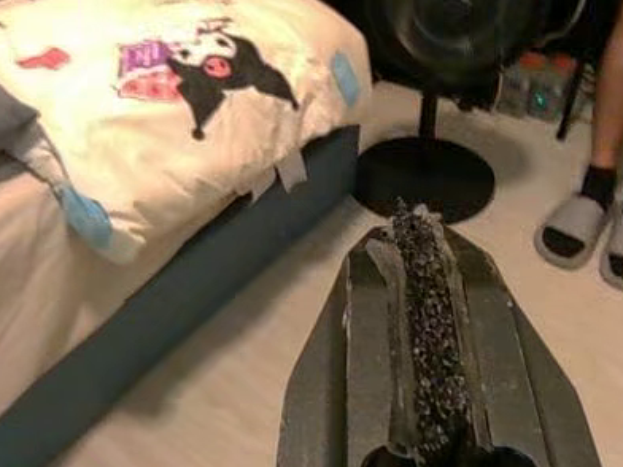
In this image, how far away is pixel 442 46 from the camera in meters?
1.141

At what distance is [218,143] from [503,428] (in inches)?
31.61

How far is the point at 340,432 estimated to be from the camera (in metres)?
0.073

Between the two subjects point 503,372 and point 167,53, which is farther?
point 167,53

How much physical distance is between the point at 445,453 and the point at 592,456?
1.7 cm

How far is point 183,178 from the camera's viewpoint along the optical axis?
0.815 meters

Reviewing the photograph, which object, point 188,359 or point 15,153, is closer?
point 15,153

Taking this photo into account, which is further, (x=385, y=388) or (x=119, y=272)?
(x=119, y=272)

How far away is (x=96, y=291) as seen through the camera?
2.794 ft

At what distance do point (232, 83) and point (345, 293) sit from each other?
32.81 inches

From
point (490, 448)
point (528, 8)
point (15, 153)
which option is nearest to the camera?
point (490, 448)

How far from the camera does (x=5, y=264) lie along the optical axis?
29.48 inches

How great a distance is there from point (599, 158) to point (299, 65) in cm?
64.8

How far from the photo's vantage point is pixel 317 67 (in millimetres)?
984

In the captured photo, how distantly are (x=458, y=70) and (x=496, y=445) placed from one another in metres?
1.146

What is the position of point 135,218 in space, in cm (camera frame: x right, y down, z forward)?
(-20.5, -1.9, 76.4)

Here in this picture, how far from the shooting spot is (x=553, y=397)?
0.251 ft

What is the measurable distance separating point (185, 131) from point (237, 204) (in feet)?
0.731

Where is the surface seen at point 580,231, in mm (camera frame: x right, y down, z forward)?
(504, -5, 1195)

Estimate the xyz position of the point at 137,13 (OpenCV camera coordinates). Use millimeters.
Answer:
(-279, -352, 1014)

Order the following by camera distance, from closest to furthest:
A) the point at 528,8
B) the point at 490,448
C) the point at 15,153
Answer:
the point at 490,448 < the point at 15,153 < the point at 528,8

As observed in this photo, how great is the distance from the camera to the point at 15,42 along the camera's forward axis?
36.54 inches

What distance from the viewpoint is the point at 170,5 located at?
1.033 meters
